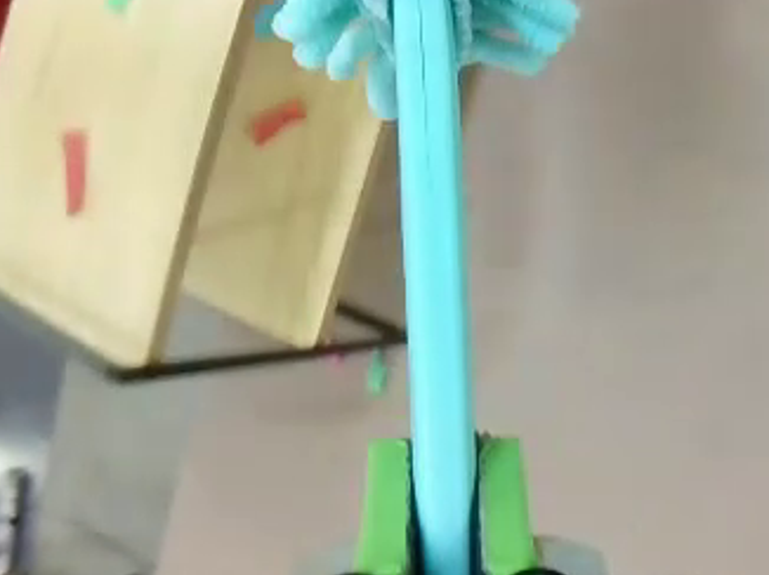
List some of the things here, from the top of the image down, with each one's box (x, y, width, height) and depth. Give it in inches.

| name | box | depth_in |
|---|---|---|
| red tape piece | [248, 99, 59, 47] | 25.0 |
| red tape piece | [61, 130, 26, 87] | 19.0 |

